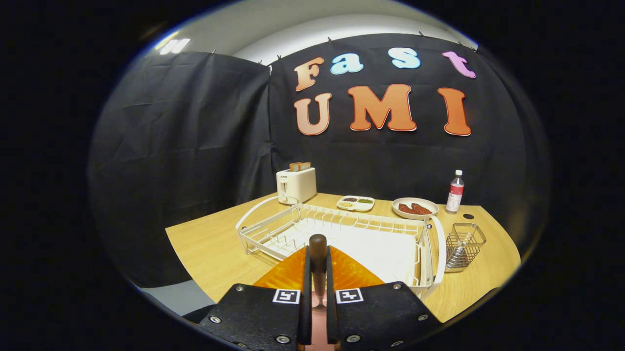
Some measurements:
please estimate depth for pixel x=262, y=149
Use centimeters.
107.7 cm.
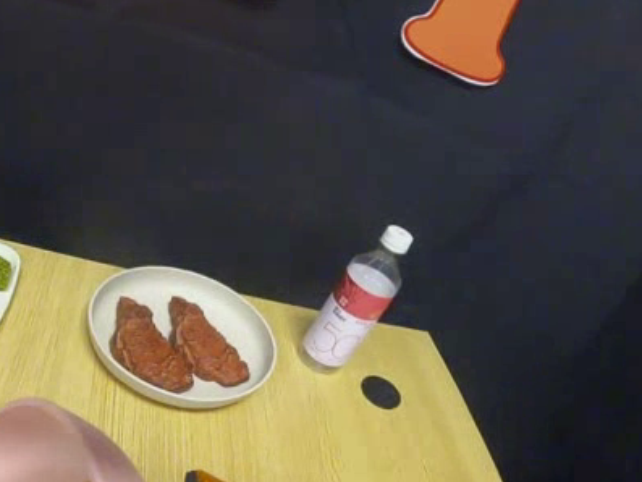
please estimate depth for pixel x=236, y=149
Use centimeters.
61.0 cm.
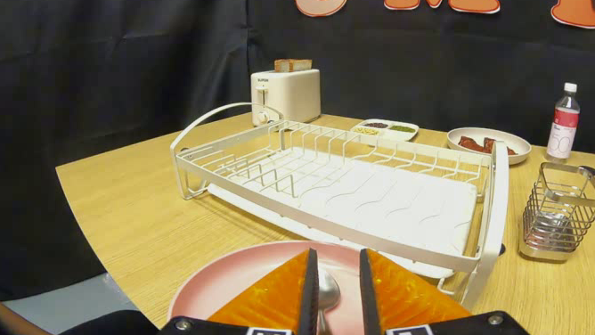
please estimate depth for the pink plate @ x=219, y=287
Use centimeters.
22.6 cm.
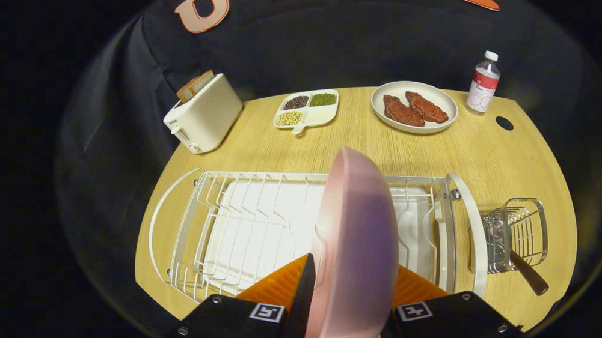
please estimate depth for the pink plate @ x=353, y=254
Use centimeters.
7.5 cm.
